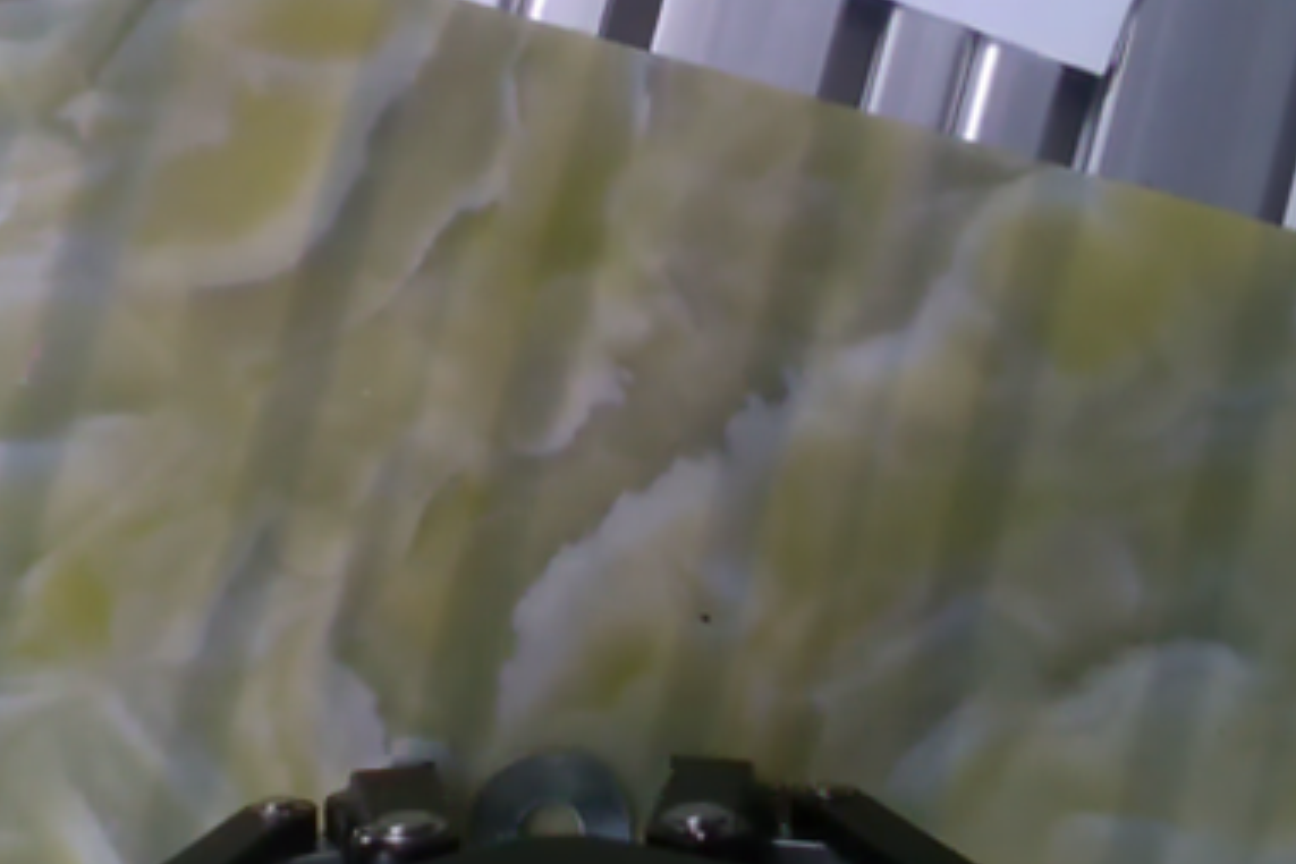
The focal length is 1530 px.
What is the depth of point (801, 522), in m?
0.26
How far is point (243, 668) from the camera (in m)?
0.26
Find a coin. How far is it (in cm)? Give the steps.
Location: (556, 787)
Endpoints: (476, 801), (628, 794)
Apparent span = √((628 − 476)² + (801 − 794)²) = 152 px
Actual span ≈ 2.6 cm
Distance from the camera = focal length × actual span ÷ apparent span = 1530 × 2.6 ÷ 152 = 26.2 cm
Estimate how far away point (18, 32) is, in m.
0.26
